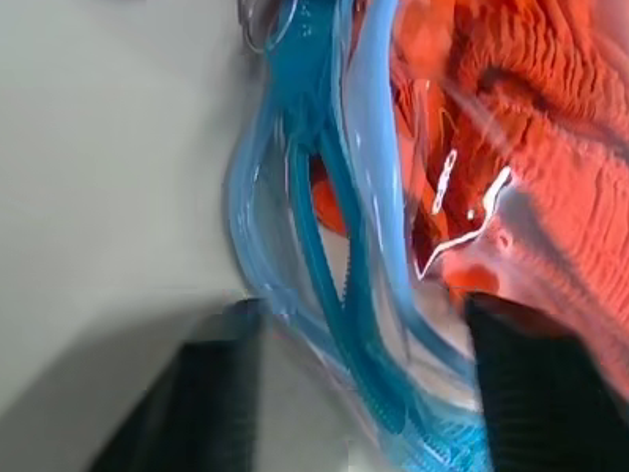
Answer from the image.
What's the distance from my viewpoint to the surface at column 41, row 449, in m?
0.087
Check whether the surface at column 579, row 281 lies at a greater depth than the surface at column 137, row 259. (yes/no)
Yes
If you stretched a string from the surface at column 353, row 283 straight to the surface at column 428, row 428, how long would it be, in m?
0.029
What's the depth of the surface at column 353, row 283 in this frame, in m?
0.107
Tell me the distance from the viewpoint to the surface at column 428, row 428. In m, please.
0.109
What is the depth value of the surface at column 361, row 101, in m?
0.094
Where along the depth axis is the surface at column 464, row 157, counting from the camera, in m?
0.125
Please determine how far apart the surface at column 137, row 259 and the surface at column 361, row 101 are. In m, please.
0.044
